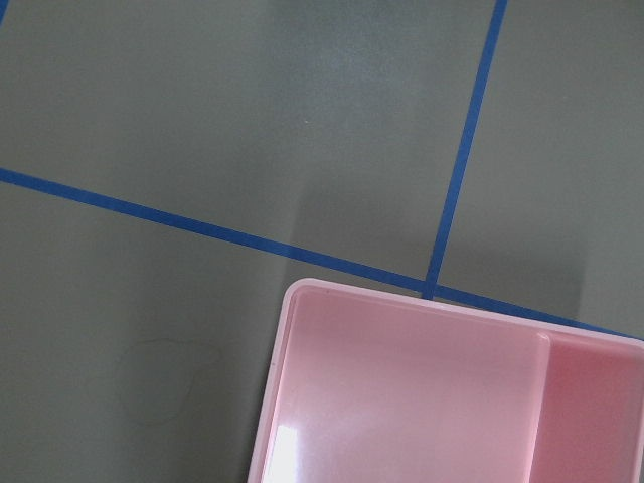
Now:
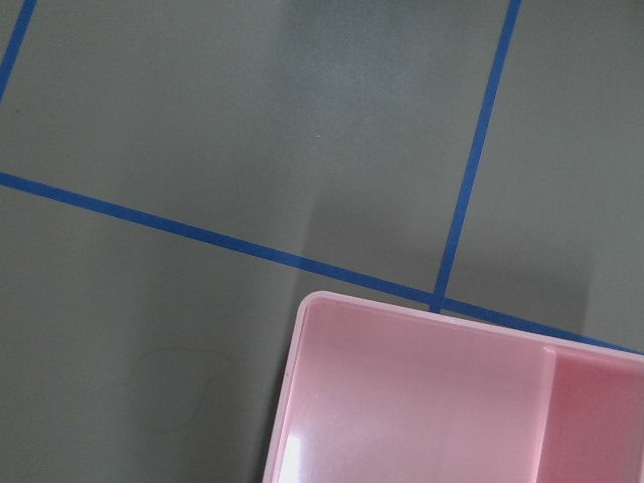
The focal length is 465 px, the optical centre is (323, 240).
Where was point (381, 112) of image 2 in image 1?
[371, 96]
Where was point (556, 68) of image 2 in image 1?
[549, 50]
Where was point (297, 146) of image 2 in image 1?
[285, 132]
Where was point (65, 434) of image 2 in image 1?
[54, 427]
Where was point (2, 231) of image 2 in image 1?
out of view
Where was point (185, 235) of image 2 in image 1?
[172, 225]
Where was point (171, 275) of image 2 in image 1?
[158, 265]
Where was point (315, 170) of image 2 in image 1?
[303, 157]
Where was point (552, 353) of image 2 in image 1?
[547, 339]
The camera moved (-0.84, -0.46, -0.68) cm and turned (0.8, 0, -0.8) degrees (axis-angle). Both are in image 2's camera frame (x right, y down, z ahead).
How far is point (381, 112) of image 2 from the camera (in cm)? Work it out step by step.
Same point in image 1: (371, 96)
Lens distortion: small
Without the rotation = (371, 96) rotated by (-0.8, 0, 0.8) degrees = (373, 104)
Disparity in x = 373 - 381 = -8 px, too small to triangulate
Estimated depth ~ 40.7 cm
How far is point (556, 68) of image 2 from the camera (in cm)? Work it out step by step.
Same point in image 1: (549, 50)
Lens distortion: small
Without the rotation = (549, 50) rotated by (-0.8, 0, 0.8) degrees = (550, 61)
Disparity in y = 61 - 68 = -7 px, too small to triangulate
Estimated depth ~ 42.2 cm
